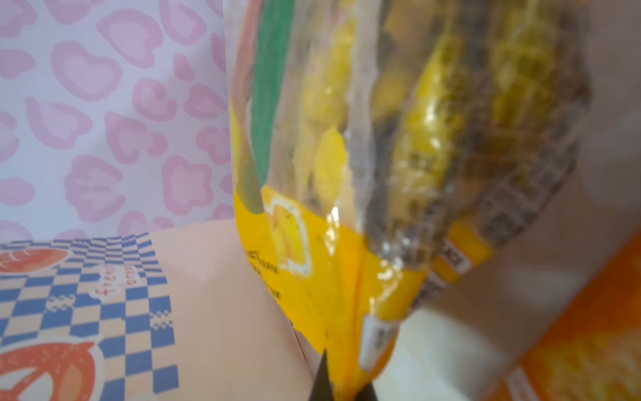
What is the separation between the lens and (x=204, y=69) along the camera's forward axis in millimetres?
471

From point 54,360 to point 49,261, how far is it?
0.311ft

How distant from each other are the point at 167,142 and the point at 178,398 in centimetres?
40.0

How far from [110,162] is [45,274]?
0.28 meters

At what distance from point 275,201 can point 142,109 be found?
447 mm

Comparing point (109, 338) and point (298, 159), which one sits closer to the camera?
point (298, 159)

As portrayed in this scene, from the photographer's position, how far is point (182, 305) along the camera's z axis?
0.626 ft

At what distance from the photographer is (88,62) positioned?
402mm

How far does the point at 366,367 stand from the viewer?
61mm

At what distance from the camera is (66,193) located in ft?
1.32

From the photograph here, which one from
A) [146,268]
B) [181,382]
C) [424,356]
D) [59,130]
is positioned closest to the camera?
[424,356]

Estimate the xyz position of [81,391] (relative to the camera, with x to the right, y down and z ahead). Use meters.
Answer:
(-0.109, 0.082, 0.133)

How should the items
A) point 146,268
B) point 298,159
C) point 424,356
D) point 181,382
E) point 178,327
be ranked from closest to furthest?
1. point 298,159
2. point 424,356
3. point 181,382
4. point 178,327
5. point 146,268

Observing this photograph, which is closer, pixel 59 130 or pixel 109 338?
pixel 109 338

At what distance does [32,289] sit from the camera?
0.17 m

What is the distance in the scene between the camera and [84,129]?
406 mm

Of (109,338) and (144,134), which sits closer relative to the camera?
(109,338)

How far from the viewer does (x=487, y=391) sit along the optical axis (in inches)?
3.50

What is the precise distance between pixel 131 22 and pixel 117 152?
17.6cm

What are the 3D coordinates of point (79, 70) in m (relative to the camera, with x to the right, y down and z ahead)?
(-0.325, -0.165, 0.399)

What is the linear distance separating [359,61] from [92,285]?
0.719 feet

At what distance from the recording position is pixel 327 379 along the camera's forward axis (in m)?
0.07

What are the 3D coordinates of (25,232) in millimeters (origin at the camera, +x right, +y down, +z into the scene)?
(-385, 39, 387)
